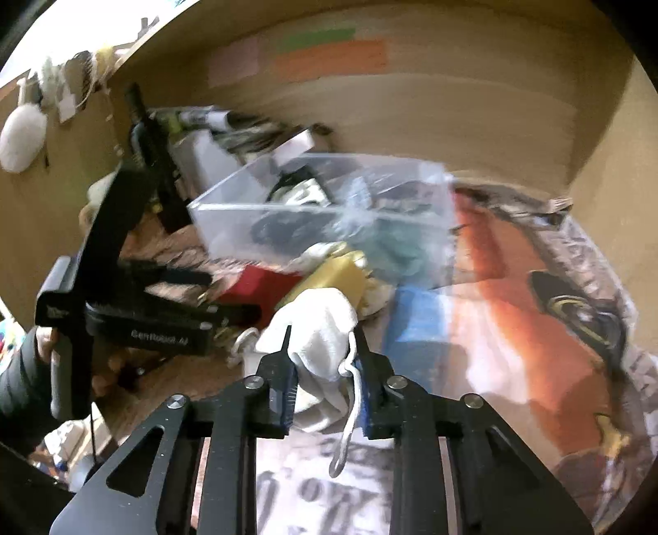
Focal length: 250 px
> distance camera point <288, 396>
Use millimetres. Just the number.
77
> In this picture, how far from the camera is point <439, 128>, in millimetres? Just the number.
318
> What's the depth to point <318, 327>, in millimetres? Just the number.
114
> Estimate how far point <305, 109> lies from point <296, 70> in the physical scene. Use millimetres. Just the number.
79
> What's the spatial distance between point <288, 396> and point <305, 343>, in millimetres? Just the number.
32
